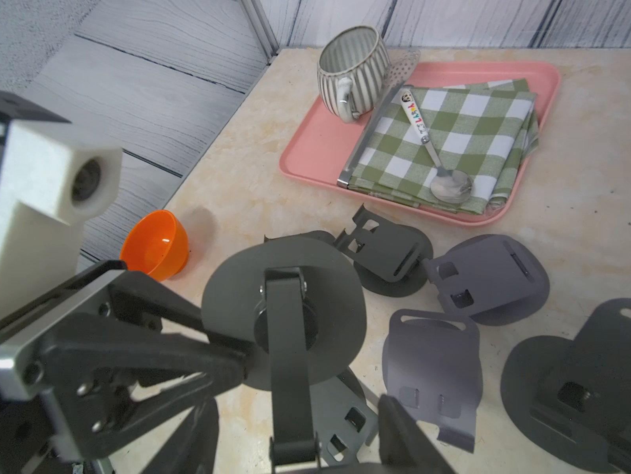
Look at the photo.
Are the camera and the spot at [599, 275] separated by more than 200 millimetres? (Y/N)
Y
Are the camera and the spot at [373, 366] separated by more than 600 millimetres? (Y/N)
N
Are the camera and the spot at [366, 183] separated by more than 500 millimetres? (Y/N)
N
Are the camera and the spot at [219, 237] separated by more than 200 millimetres? (Y/N)
Y
Are the camera and the spot at [448, 292] separated by more than 330 millimetres? (Y/N)
N
Are the camera and the spot at [275, 234] separated by more than 300 millimetres? (Y/N)
Y
What depth does the camera see the spot at [497, 103] at?
Roughly 326 millimetres from the viewpoint.
Say how far the spot at [275, 234] is from the spot at [497, 103].
Roughly 302 millimetres.
